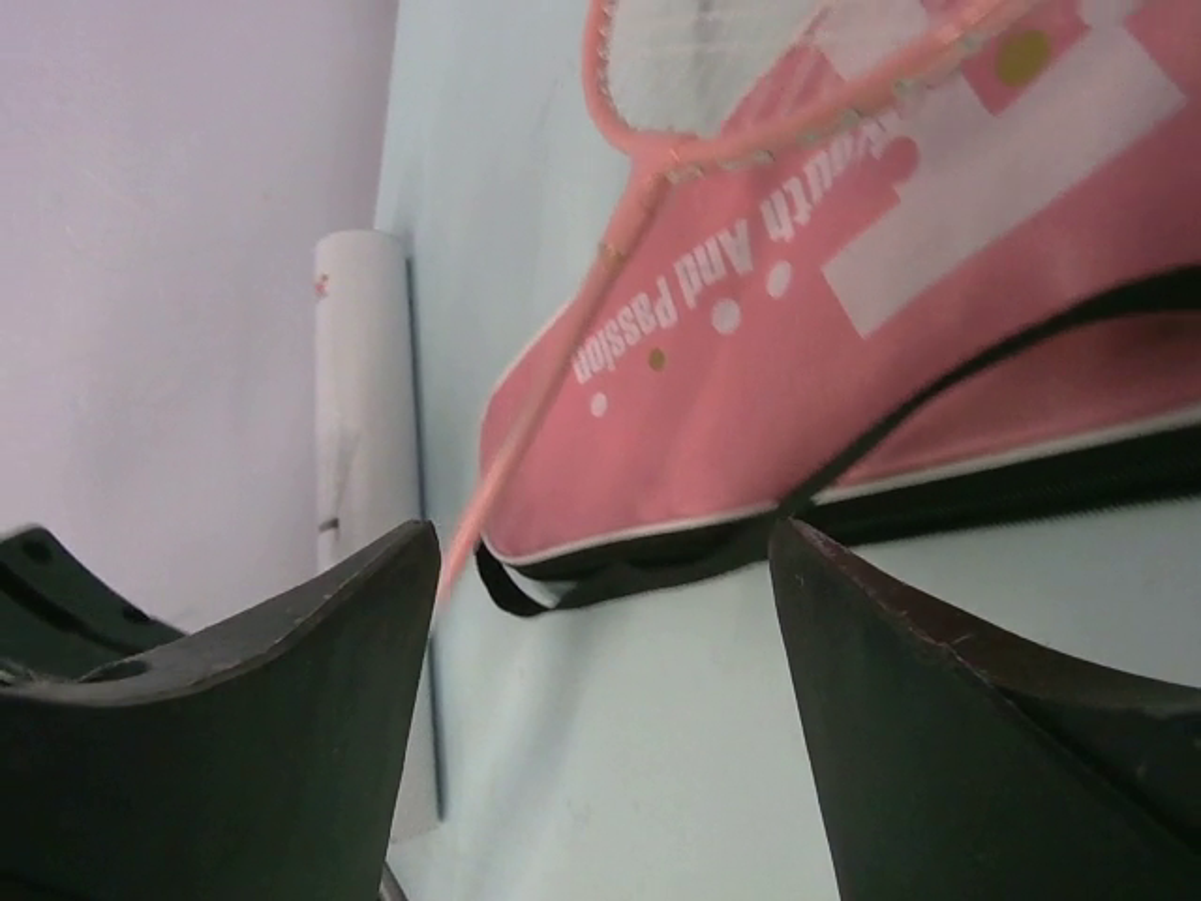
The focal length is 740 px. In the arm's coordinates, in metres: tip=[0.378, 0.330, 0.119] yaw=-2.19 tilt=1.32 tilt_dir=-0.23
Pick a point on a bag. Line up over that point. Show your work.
Bag: at (914, 327)
Going straight down, the gripper lands at: (904, 557)
Error right in the image ≈ 0.022 m
Error up in the image ≈ 0.057 m
Image right, in the arm's axes = (cos(yaw), sin(yaw)) = (cos(-2.19), sin(-2.19)) = (-0.580, -0.814)
Image up, in the arm's axes = (-sin(yaw), cos(yaw)) = (0.814, -0.580)
Move = error right × image right + error up × image up = 0.022 × (-0.580, -0.814) + 0.057 × (0.814, -0.580) = (0.034, -0.051) m
Target = tip + move = (0.378, 0.330) + (0.034, -0.051) = (0.412, 0.279) m
Length of the move = √(0.034² + (-0.051)²) = 0.061 m
Lined up before moving (within 0.02 m)? 0.061 ≥ 0.02, so no
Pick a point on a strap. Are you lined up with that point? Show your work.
Strap: at (1173, 291)
Going straight down, the gripper lands at: (904, 557)
Error right in the image ≈ 0.077 m
Error up in the image ≈ 0.046 m
Image right, in the arm's axes = (cos(yaw), sin(yaw)) = (cos(-2.19), sin(-2.19)) = (-0.580, -0.814)
Image up, in the arm's axes = (-sin(yaw), cos(yaw)) = (0.814, -0.580)
Move = error right × image right + error up × image up = 0.077 × (-0.580, -0.814) + 0.046 × (0.814, -0.580) = (-0.007, -0.089) m
Target = tip + move = (0.378, 0.330) + (-0.007, -0.089) = (0.371, 0.241) m
Length of the move = √((-0.007)² + (-0.089)²) = 0.089 m
Lined up (within 0.02 m)? 0.089 ≥ 0.02, so no
